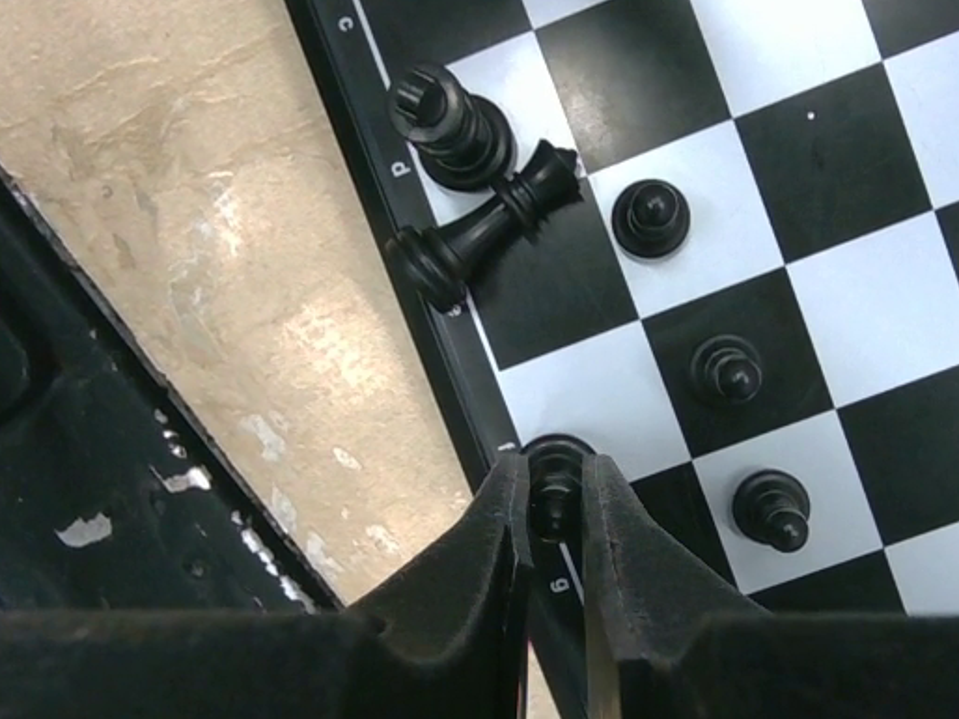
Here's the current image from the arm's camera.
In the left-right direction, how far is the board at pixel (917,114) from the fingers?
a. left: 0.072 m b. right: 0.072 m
b
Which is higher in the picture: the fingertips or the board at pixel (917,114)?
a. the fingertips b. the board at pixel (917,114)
b
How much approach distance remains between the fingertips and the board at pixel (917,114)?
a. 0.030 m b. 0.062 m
b
